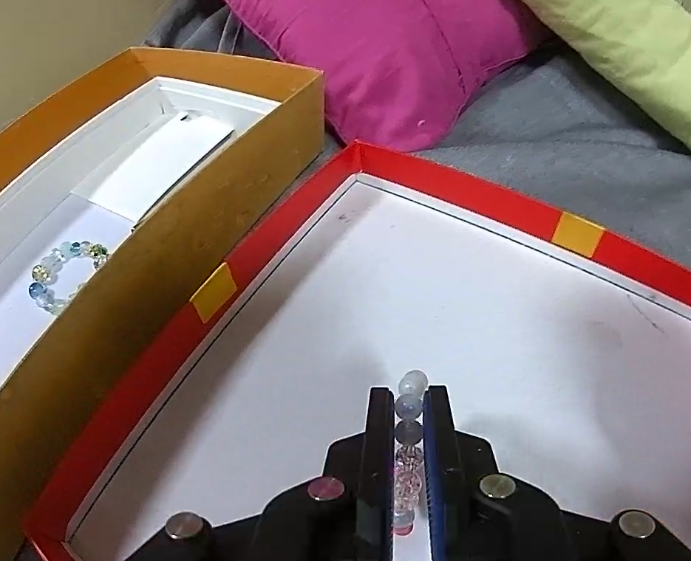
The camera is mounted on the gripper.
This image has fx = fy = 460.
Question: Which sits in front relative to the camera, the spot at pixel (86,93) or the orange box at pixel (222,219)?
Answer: the orange box at pixel (222,219)

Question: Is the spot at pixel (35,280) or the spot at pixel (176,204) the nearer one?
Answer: the spot at pixel (176,204)

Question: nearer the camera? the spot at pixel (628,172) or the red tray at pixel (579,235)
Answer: the red tray at pixel (579,235)

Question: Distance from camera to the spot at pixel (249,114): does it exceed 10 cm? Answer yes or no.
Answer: yes

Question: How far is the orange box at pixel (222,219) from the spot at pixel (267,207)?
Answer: approximately 4.2 cm

